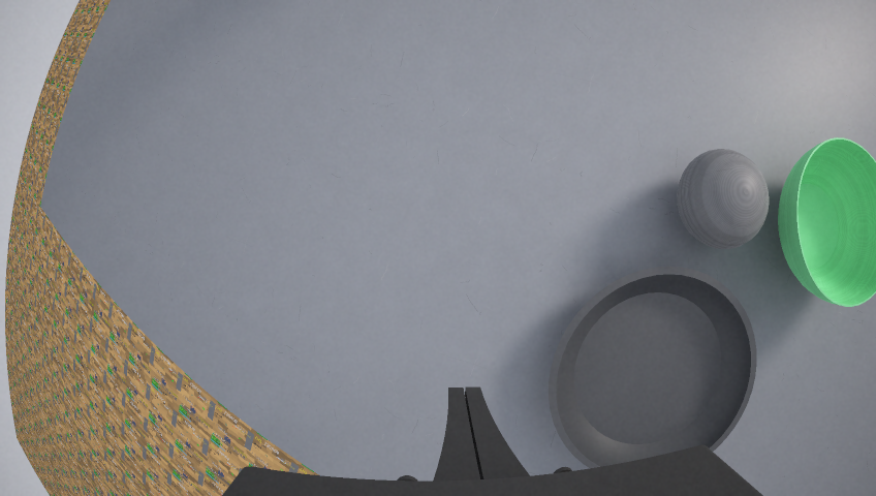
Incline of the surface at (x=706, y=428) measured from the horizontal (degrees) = 56
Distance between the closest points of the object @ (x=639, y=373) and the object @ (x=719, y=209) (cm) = 1.5
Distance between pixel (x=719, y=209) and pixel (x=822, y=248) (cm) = 12.4
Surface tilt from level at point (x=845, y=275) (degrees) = 58
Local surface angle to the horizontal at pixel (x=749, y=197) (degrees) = 8
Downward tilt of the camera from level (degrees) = 76
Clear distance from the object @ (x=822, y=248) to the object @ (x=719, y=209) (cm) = 1.3
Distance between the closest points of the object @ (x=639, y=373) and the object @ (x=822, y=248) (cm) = 4.0
